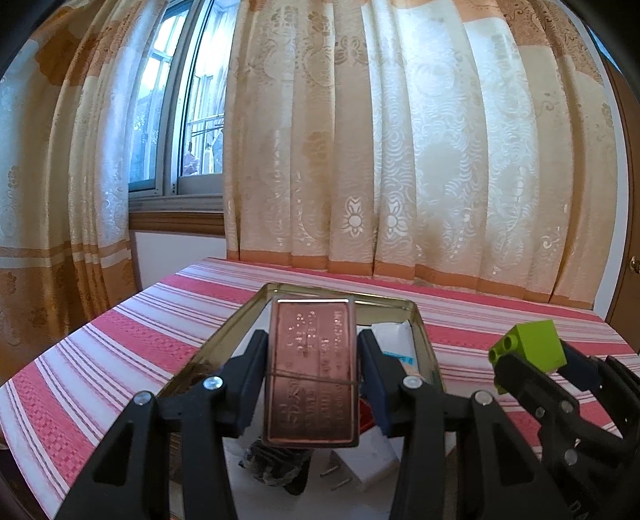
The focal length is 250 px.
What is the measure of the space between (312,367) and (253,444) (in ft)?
0.193

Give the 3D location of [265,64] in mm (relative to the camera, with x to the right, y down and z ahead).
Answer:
(-109, -417, 391)

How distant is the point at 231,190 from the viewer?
509 mm

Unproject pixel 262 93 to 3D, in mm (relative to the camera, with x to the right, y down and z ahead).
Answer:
(-115, -349, 418)

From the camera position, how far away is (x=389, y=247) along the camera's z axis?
0.483 meters

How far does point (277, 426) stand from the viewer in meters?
0.085

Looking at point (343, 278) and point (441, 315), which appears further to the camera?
point (343, 278)

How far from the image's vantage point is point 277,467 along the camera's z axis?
0.091 m

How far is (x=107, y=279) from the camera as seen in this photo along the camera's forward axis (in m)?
0.560

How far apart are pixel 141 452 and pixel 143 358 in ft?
0.778

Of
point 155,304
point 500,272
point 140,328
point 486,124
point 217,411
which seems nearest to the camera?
point 217,411

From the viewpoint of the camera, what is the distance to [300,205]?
0.490m

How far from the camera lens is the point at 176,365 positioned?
213 millimetres

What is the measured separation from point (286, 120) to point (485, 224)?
0.456 meters

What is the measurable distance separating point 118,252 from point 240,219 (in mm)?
469

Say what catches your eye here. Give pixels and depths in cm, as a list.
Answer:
- red-and-white striped table [131,341]: 23.0 cm

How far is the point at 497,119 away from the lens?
0.357 metres

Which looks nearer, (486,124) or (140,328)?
(140,328)
